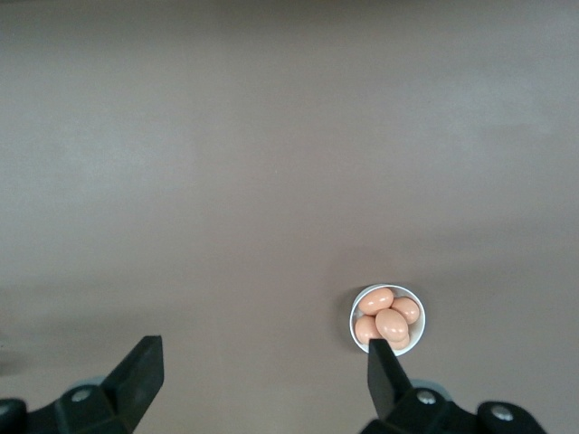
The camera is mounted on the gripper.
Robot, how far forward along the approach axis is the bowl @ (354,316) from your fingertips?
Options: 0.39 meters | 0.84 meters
0.39 meters

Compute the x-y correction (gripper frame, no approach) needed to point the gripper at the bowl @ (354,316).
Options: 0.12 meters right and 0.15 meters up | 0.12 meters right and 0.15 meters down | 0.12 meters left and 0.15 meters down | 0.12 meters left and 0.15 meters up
0.12 meters right and 0.15 meters down

